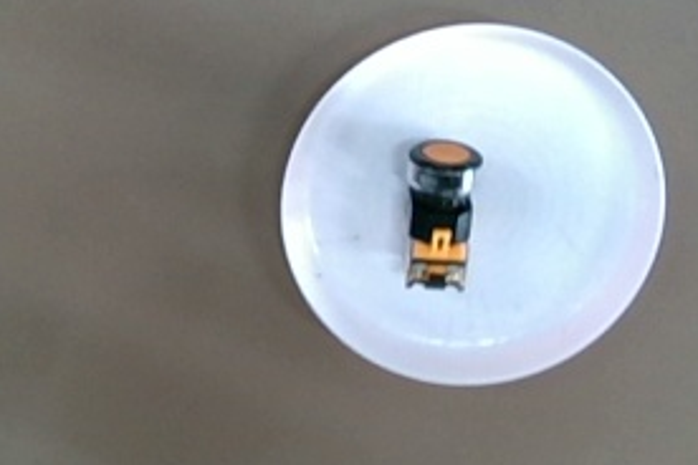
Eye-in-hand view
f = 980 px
The true width of the plate at (x=570, y=203) is 0.186m.
